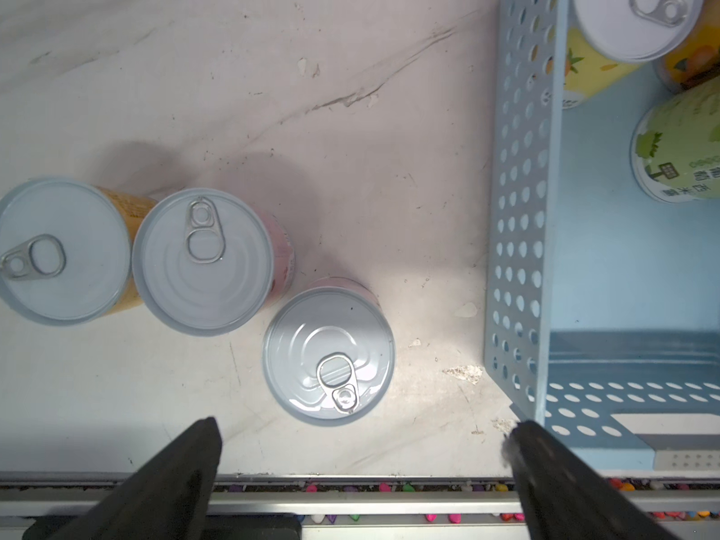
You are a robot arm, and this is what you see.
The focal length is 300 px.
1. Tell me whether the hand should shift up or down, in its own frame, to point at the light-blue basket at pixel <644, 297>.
Shift down.
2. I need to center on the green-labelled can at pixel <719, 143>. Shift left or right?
Right for the green-labelled can at pixel <719, 143>.
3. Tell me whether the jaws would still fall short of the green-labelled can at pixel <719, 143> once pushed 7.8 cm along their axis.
yes
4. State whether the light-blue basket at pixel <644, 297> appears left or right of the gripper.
Right.
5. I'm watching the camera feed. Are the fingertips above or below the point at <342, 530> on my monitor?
In the picture, the fingertips are above the point at <342, 530>.
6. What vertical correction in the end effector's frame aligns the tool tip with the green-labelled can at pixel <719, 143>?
It's 6.8 cm up in the gripper's frame.
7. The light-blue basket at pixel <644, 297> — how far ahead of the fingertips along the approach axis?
That'd be 14.1 cm.
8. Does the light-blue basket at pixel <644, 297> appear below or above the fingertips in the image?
The light-blue basket at pixel <644, 297> appears above the fingertips in the image.
